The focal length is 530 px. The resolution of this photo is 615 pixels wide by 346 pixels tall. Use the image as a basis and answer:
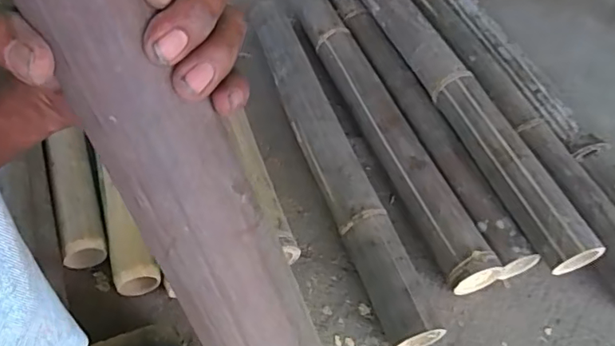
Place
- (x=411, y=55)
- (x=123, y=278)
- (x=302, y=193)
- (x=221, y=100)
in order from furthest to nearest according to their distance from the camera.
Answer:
(x=411, y=55) > (x=302, y=193) > (x=123, y=278) > (x=221, y=100)

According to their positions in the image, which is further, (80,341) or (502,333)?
(502,333)

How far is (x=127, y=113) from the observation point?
20.8 centimetres

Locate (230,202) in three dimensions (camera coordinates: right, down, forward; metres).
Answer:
(-0.036, 0.014, 0.243)

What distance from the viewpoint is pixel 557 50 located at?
1140mm

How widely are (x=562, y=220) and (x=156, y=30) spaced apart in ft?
2.01

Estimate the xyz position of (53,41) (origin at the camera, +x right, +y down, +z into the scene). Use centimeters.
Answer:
(-9.9, -5.1, 19.4)

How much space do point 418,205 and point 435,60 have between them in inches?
10.15

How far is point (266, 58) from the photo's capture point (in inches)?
35.65

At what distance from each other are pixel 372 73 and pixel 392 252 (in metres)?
0.36

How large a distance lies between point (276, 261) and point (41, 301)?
5.45 inches

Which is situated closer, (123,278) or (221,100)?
(221,100)

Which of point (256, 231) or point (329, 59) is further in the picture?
point (329, 59)

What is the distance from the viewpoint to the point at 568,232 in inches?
26.71

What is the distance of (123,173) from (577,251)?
0.60m

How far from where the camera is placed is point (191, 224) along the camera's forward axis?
0.23m

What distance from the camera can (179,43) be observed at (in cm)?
20.4

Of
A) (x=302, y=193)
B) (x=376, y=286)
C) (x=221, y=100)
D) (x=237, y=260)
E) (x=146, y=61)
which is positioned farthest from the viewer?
(x=302, y=193)

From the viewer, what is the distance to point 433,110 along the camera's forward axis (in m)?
0.85

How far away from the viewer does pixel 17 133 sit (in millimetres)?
315

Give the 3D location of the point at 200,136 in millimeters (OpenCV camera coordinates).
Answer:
(-47, -16, 227)

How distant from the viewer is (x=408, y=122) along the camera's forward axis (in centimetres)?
83.3

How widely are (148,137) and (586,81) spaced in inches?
42.33
